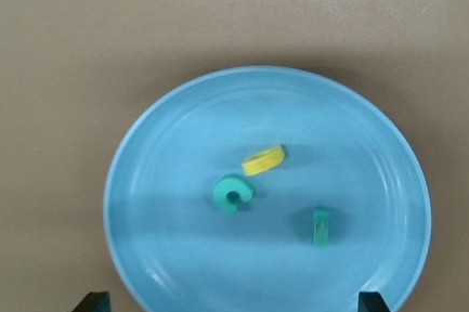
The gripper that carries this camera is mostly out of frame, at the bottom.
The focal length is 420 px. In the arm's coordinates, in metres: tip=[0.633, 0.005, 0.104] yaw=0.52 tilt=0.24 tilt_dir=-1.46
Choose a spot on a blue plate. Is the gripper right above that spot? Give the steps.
Blue plate: pixel (240, 284)
Where the gripper would land: (263, 184)
Offset right in the picture: about -0.017 m
Offset up in the picture: about -0.076 m
Picture right, in the arm's axes = (cos(yaw), sin(yaw)) = (cos(0.52), sin(0.52)) = (0.868, 0.497)
Picture up, in the arm's axes = (-sin(yaw), cos(yaw)) = (-0.497, 0.868)
Move = offset right * picture right + offset up * picture up = -0.017 * (0.868, 0.497) + (-0.076) * (-0.497, 0.868) = (0.023, -0.074) m
Target = tip + move = (0.633, 0.005) + (0.023, -0.074) = (0.656, -0.069) m
Distance to move = sqrt(0.023^2 + (-0.074)^2) = 0.077 m
Lined up (within 0.02 m)? 0.077 >= 0.02, so no
